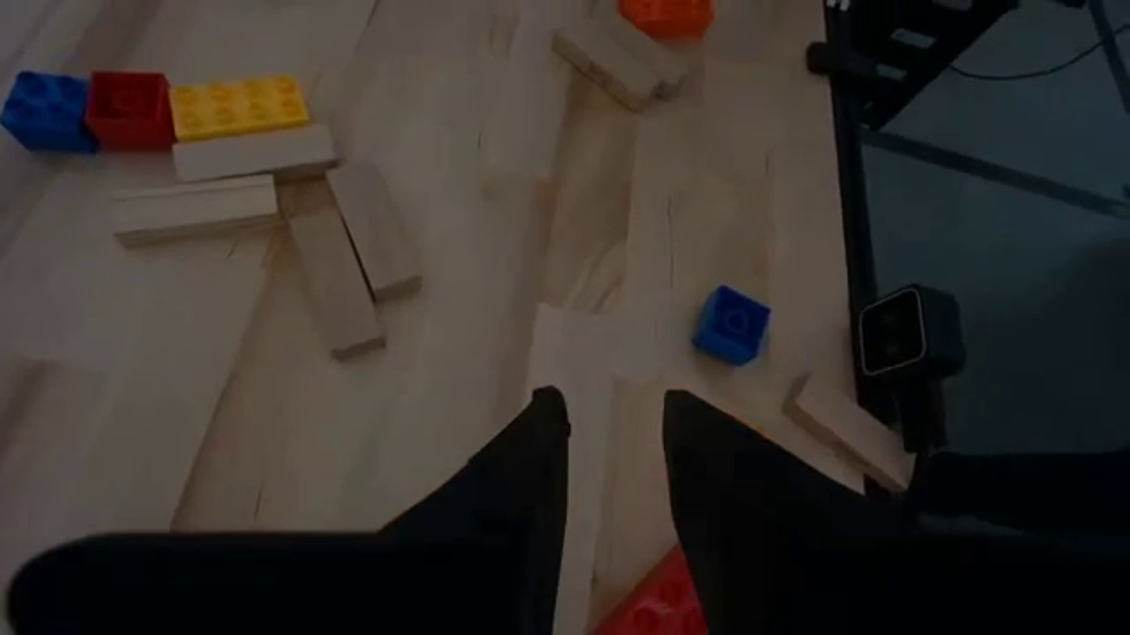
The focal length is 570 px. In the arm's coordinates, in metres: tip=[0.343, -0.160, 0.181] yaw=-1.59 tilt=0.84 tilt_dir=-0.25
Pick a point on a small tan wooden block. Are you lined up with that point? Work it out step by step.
Small tan wooden block: at (382, 244)
Where the gripper would land if it went straight down: (496, 529)
Error right in the picture: about -0.070 m
Error up in the picture: about 0.135 m
Picture right, in the arm's axes = (cos(yaw), sin(yaw)) = (cos(-1.59), sin(-1.59)) = (-0.019, -1.000)
Picture up, in the arm's axes = (-sin(yaw), cos(yaw)) = (1.000, -0.019)
Move = error right * picture right + error up * picture up = -0.070 * (-0.019, -1.000) + 0.135 * (1.000, -0.019) = (0.136, 0.067) m
New position = tip + move = (0.343, -0.160) + (0.136, 0.067) = (0.479, -0.093) m
Length of the move = sqrt(0.136^2 + 0.067^2) = 0.152 m
Lined up (within 0.02 m)? 0.152 >= 0.02, so no
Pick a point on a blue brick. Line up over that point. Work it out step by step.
Blue brick: at (45, 106)
Where the gripper would land if it went straight down: (496, 529)
Error right in the picture: about -0.236 m
Error up in the picture: about 0.185 m
Picture right, in the arm's axes = (cos(yaw), sin(yaw)) = (cos(-1.59), sin(-1.59)) = (-0.019, -1.000)
Picture up, in the arm's axes = (-sin(yaw), cos(yaw)) = (1.000, -0.019)
Move = error right * picture right + error up * picture up = -0.236 * (-0.019, -1.000) + 0.185 * (1.000, -0.019) = (0.189, 0.232) m
New position = tip + move = (0.343, -0.160) + (0.189, 0.232) = (0.532, 0.072) m
Length of the move = sqrt(0.189^2 + 0.232^2) = 0.299 m
Lined up already (within 0.02 m)? 0.299 >= 0.02, so no
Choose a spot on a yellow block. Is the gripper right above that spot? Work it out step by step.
Yellow block: at (221, 108)
Where the gripper would land if it went straight down: (496, 529)
Error right in the picture: about -0.160 m
Error up in the picture: about 0.200 m
Picture right, in the arm's axes = (cos(yaw), sin(yaw)) = (cos(-1.59), sin(-1.59)) = (-0.019, -1.000)
Picture up, in the arm's axes = (-sin(yaw), cos(yaw)) = (1.000, -0.019)
Move = error right * picture right + error up * picture up = -0.160 * (-0.019, -1.000) + 0.200 * (1.000, -0.019) = (0.203, 0.156) m
New position = tip + move = (0.343, -0.160) + (0.203, 0.156) = (0.546, -0.004) m
Length of the move = sqrt(0.203^2 + 0.156^2) = 0.256 m
Lined up (within 0.02 m)? 0.256 >= 0.02, so no
